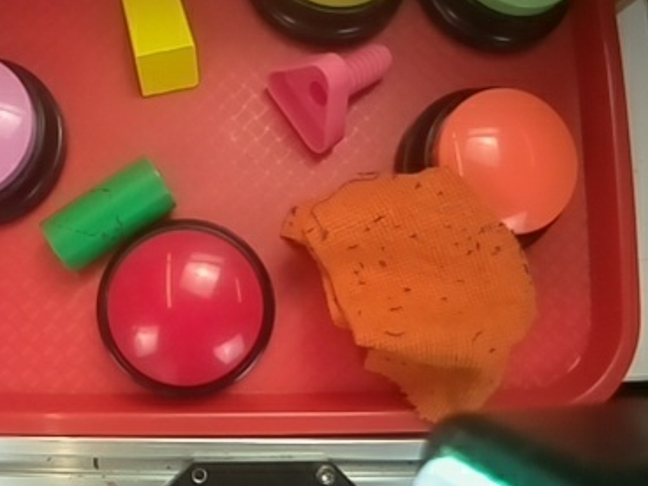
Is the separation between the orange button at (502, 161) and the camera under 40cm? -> yes
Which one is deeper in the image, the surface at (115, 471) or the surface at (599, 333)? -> It's the surface at (599, 333).
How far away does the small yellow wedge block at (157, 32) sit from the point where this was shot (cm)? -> Close to 28.8cm.
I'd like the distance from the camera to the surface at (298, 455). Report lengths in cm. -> It's roughly 28.7cm from the lens.
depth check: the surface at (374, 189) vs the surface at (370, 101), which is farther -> I'd go with the surface at (370, 101).
